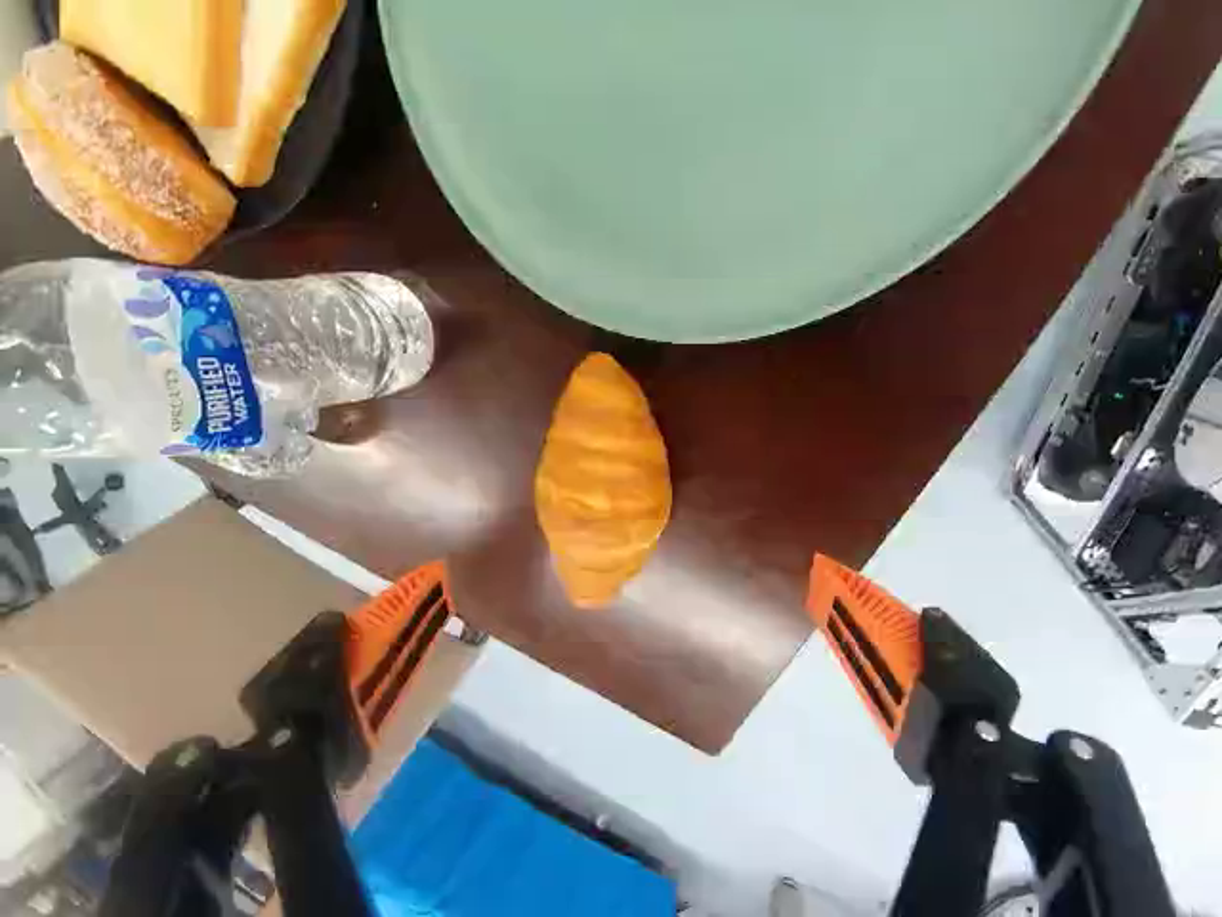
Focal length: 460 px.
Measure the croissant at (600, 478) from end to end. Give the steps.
Physical span ≈ 12.4 cm
Endpoints: (585, 360), (616, 595)
Span in the image = √((616 − 585)² + (595 − 360)²) = 237 px
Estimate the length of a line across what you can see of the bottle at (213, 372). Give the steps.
Physical span ≈ 6.9 cm
Endpoints: (209, 459), (218, 276)
Span in the image = √((218 − 209)² + (459 − 276)²) = 183 px
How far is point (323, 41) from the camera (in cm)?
19.9
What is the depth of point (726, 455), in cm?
22.3
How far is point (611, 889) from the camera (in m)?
1.53
